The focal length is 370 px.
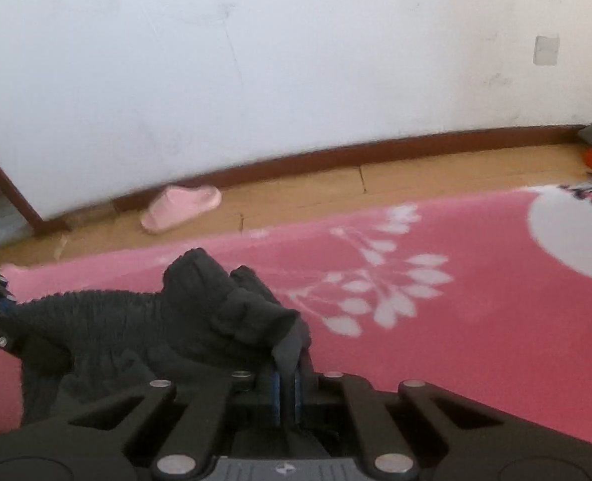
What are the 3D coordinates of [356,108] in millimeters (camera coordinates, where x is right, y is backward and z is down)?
(156, -907, -341)

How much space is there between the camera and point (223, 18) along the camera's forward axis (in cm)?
72.2

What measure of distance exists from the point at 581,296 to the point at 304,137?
0.877m

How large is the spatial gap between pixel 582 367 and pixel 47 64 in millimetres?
1141

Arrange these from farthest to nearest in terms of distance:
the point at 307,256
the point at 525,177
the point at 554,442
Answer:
the point at 525,177
the point at 307,256
the point at 554,442

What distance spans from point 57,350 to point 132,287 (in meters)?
0.096

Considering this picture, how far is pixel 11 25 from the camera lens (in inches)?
24.74

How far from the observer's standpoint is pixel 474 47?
2.469 ft

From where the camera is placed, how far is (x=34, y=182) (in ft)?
3.425

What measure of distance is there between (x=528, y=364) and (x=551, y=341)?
0.066 feet

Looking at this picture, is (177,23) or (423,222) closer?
(423,222)

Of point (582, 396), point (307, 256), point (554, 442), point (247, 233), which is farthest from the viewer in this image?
point (247, 233)

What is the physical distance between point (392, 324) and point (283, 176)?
2.970 feet

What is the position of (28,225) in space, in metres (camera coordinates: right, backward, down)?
(-1.074, -1.220, -0.082)

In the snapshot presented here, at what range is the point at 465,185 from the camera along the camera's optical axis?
0.878 meters

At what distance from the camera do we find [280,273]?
0.745ft

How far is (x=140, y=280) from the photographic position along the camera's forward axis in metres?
0.250

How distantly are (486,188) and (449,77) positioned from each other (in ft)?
0.977

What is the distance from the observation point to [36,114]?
2.794ft

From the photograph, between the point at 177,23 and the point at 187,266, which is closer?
the point at 187,266

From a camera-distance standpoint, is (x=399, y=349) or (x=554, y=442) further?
(x=399, y=349)

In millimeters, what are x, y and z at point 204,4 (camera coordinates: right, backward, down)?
(-198, -693, -532)

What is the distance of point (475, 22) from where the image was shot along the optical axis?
2.299 feet
